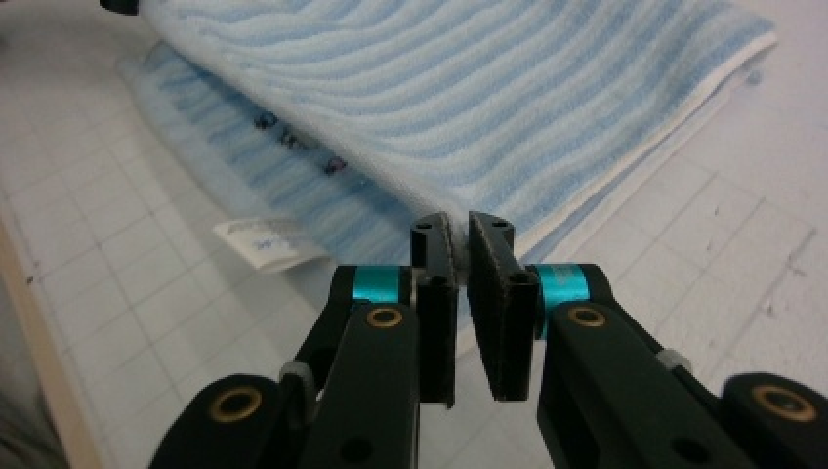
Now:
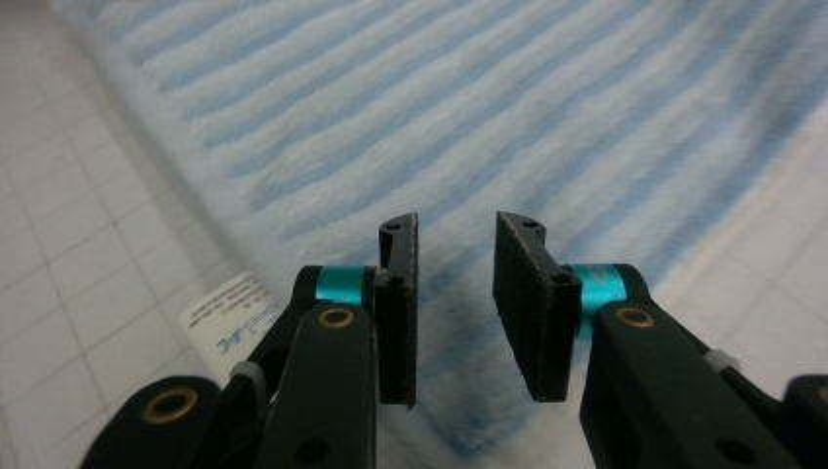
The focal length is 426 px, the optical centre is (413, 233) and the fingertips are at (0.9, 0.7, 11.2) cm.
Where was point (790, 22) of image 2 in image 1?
[687, 30]
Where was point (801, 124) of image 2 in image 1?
[692, 90]
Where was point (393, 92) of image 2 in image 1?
[391, 91]
